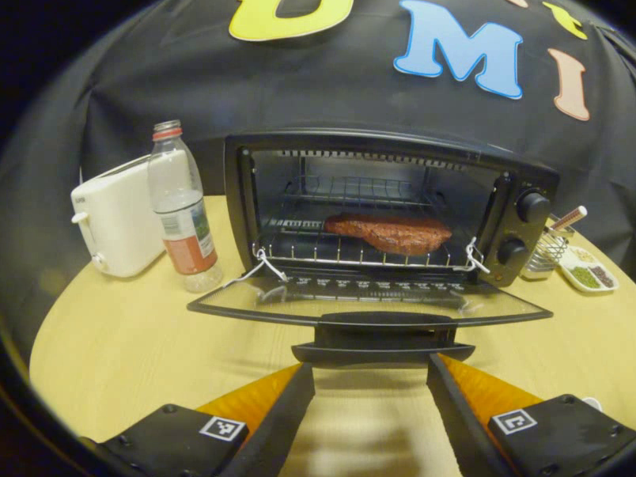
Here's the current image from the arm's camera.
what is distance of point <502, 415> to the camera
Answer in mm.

Estimated at 50 millimeters.

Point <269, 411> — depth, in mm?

It's roughly 83 millimeters from the lens.

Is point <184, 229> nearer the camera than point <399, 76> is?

yes

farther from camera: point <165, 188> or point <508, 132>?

Point <508, 132>.

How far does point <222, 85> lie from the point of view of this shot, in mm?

The depth is 458 millimeters.

